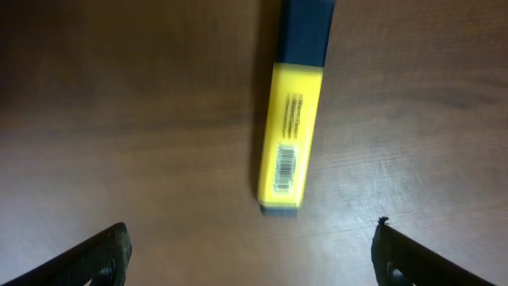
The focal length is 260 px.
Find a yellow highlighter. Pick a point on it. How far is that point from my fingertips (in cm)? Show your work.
Where the fingertips would meet: pixel (251, 236), depth ≈ 9.5 cm
Yellow highlighter: pixel (305, 17), depth ≈ 11.7 cm
Forward = object depth − fingertip depth = 11.7 − 9.5 = 2.2 cm
Right of the fingertips ≈ 2.5 cm
Down from the fingertips ≈ -9.2 cm
Distance = √(forward² + right² + down²) = √(2.2² + 2.5² + (-9.2)²) = 9.8 cm
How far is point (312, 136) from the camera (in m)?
0.138
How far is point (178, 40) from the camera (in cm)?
13.2
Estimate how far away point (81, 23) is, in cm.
12.7
